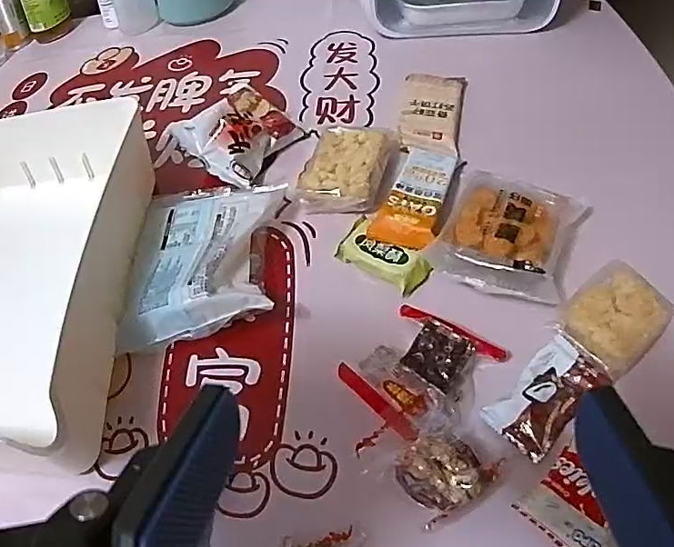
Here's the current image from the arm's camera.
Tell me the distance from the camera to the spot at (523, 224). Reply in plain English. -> It's 0.398 meters away.
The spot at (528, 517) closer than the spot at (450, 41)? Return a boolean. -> True
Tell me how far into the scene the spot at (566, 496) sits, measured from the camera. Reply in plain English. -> Roughly 0.296 meters from the viewpoint.
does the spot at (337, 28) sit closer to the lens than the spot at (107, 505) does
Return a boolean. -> False
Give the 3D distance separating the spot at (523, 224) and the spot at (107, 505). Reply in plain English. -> I'd say 0.370 meters.
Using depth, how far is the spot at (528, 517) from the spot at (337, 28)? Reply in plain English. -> Approximately 0.602 meters.
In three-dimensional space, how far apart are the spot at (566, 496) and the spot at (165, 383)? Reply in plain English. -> I get 0.280 meters.
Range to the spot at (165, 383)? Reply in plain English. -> That's 0.385 meters.
